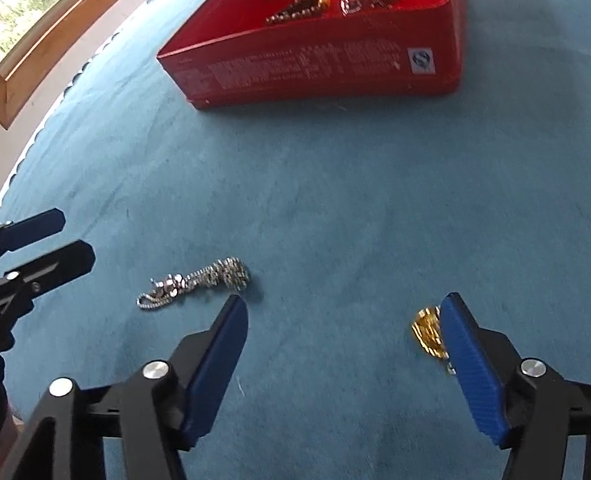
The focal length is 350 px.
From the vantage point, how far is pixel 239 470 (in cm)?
15.9

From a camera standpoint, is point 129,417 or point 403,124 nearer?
point 129,417

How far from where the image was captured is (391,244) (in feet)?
0.587

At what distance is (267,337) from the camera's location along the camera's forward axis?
7.32 inches

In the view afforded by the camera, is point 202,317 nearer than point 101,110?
Yes

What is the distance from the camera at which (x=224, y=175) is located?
253 millimetres

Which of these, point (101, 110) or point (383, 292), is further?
point (101, 110)

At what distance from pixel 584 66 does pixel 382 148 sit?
6.70 inches

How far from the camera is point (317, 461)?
147mm

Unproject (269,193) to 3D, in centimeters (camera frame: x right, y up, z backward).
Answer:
(-1.7, 3.0, -22.8)

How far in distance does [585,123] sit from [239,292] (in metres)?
0.238

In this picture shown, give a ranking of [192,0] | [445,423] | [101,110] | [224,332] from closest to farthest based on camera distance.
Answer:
[224,332] < [445,423] < [101,110] < [192,0]

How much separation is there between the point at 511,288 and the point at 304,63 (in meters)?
0.193

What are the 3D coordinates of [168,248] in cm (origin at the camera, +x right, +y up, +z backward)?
(-9.3, -0.7, -24.6)

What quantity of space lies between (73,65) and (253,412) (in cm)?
161.0

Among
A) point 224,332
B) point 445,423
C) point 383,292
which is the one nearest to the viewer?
point 224,332

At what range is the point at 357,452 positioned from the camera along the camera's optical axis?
14.2 cm

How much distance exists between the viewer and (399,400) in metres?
0.145

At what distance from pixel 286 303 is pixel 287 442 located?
75 millimetres

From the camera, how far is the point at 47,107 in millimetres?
1127

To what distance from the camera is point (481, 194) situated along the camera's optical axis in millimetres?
168

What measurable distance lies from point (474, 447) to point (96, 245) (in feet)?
1.056

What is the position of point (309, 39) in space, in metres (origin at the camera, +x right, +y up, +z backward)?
(0.006, 0.128, -0.201)
